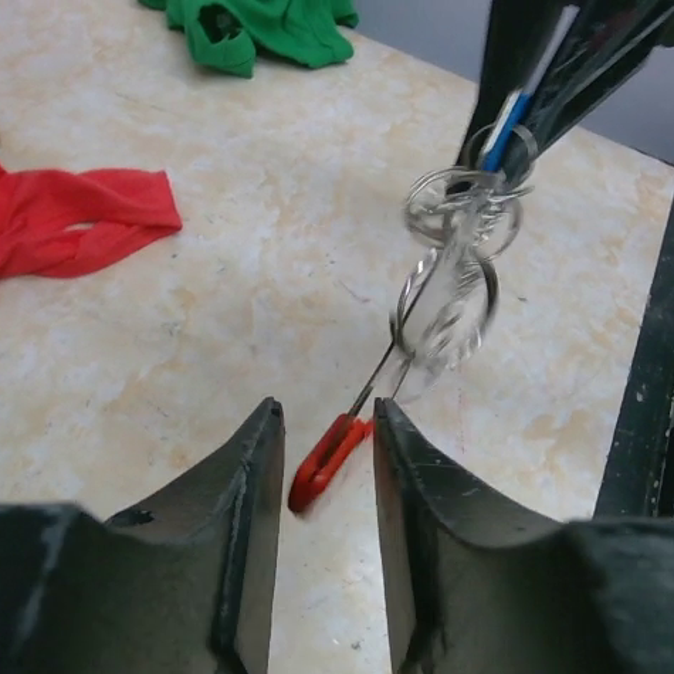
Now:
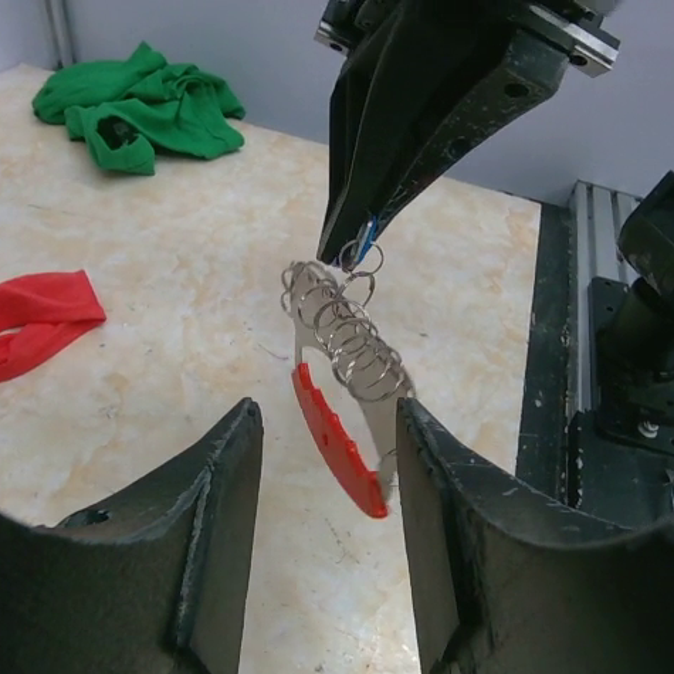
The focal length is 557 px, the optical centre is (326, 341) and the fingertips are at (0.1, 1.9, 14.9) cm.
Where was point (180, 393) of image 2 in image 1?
[249, 320]
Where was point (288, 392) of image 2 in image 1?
[364, 338]
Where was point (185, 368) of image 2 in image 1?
[257, 294]
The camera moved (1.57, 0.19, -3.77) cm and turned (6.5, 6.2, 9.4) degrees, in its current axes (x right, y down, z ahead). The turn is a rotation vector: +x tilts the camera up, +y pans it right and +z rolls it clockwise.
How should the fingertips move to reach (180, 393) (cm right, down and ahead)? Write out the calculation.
In image 1: (249, 320)
Lens distortion: small, but the parallax is too slight for a reliable depth
Depth: about 38.2 cm
Right of the camera = (x - centre x) * depth / focal length = (180 - 326) * 38.2 / 557 = -10.0 cm
Down from the camera = (y - centre y) * depth / focal length = (393 - 341) * 38.2 / 557 = 3.6 cm
Offset = (right, down, depth) - fingertips = (-10.0, 3.6, 38.2) - (0.1, 1.9, 14.9) = (-10.1, 1.7, 23.3) cm
Between the fingers? no
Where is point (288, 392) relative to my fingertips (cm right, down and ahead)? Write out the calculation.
In image 1: (364, 338)
Lens distortion: small
Corrected for the turn = (364, 338) rotated by (-6.5, -6.2, -9.4) degrees = (308, 400)
Parallax in x = 308 - 288 = 20 px
Pixels from centre = 308 - 326 = -18 px
Depth = (focal length * move right - pixels from centre * move ahead) / parallax = (557 * 1.57 - (-18) * (-3.77)) / 20 = (874.49 - 67.86) / 20 = 806.63 / 20 = 40.3 cm
Right of the camera = (x - centre x) * depth / focal length = (288 - 326) * 40.3 / 557 = -2.7 cm
Down from the camera = (y - centre y) * depth / focal length = (392 - 341) * 40.3 / 557 = 3.7 cm
Offset = (right, down, depth) - fingertips = (-2.7, 3.7, 40.3) - (0.1, 1.9, 14.9) = (-2.8, 1.8, 25.4) cm
Between the fingers? no
